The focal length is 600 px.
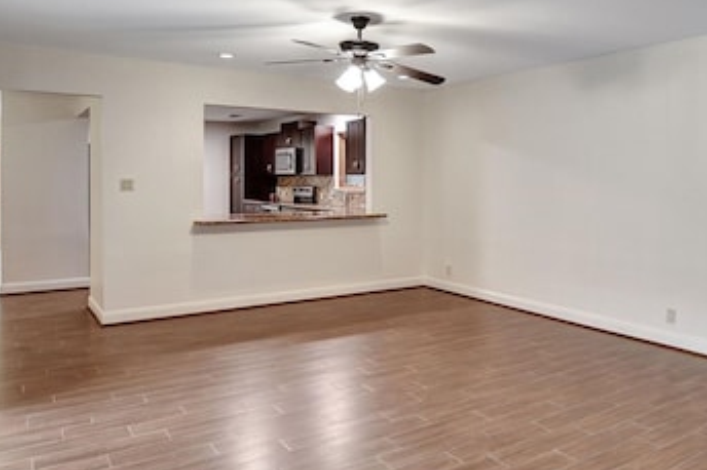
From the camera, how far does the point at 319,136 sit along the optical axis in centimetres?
908

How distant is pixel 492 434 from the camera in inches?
128

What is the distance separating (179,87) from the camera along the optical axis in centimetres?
599

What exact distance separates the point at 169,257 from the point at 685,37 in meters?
5.00

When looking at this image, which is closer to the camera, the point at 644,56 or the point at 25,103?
the point at 644,56

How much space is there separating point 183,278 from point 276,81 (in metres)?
2.23

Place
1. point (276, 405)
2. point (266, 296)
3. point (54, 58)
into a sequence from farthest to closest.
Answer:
1. point (266, 296)
2. point (54, 58)
3. point (276, 405)

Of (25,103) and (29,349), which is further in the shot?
(25,103)

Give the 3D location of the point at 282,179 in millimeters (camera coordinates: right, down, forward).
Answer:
(-1174, -987, 10511)

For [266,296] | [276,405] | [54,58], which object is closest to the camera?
[276,405]

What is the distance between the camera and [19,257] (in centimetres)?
747

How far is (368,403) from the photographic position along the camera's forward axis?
3756 mm

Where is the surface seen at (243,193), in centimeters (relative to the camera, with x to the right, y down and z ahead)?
(-195, -79, 1125)

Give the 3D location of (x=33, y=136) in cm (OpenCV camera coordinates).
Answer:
(-369, -119, 742)

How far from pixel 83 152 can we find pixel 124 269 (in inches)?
102

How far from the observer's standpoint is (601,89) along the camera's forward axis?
16.9ft

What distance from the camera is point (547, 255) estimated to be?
585cm

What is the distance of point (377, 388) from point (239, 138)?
26.7ft

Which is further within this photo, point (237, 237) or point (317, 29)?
point (237, 237)

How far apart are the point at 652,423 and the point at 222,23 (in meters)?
3.80

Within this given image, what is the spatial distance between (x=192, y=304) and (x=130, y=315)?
1.83 feet

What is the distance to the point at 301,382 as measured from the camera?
13.6 ft

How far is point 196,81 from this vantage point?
6043 millimetres
